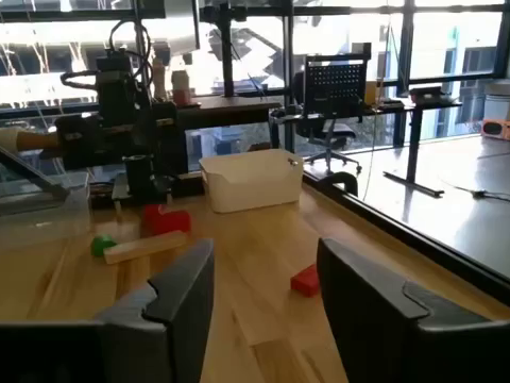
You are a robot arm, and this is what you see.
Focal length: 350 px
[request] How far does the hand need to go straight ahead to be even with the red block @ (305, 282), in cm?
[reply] About 24.9cm.
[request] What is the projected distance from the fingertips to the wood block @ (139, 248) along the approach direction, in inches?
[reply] About 14.2in.
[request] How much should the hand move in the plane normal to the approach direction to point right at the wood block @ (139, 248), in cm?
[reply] Left by 15.9cm, then down by 20.6cm.
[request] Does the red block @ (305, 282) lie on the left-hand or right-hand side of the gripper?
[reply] Right.
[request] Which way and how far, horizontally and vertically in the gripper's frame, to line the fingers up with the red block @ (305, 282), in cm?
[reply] Right by 6.9cm, then down by 18.7cm.
